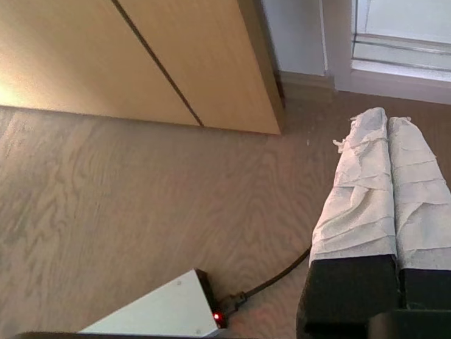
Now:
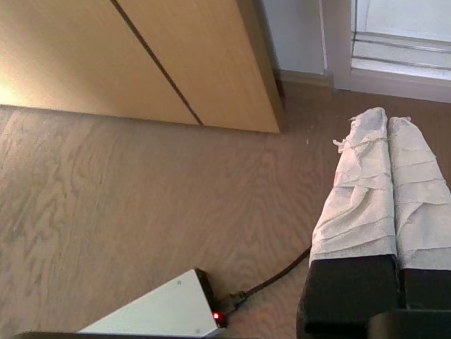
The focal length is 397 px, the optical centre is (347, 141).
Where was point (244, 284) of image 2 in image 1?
[245, 285]
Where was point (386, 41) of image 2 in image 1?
[386, 42]
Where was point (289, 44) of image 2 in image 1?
[289, 46]
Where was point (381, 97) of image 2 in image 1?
[381, 99]
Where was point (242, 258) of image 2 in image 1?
[242, 259]
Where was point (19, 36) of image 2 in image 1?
[21, 38]
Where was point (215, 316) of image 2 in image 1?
[215, 317]
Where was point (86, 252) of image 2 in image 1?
[87, 253]
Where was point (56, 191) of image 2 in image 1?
[57, 191]
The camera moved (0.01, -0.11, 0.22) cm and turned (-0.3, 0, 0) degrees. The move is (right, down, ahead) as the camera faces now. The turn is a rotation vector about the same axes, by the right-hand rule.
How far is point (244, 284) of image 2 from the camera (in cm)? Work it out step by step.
Match in image 1: (245, 285)
Lens distortion: small
With the camera's turn undone = (245, 285) rotated by (0.3, 0, 0) degrees = (245, 283)
Shift in x = 245 − 244 = 1 px, too small to triangulate
Depth ≈ 68.1 cm
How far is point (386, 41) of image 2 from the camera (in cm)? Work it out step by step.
Match in image 1: (386, 42)
Lens distortion: small
With the camera's turn undone = (386, 42) rotated by (0.3, 0, 0) degrees = (386, 40)
Shift in y = 40 − 41 = -1 px, too small to triangulate
Depth ≈ 81.5 cm
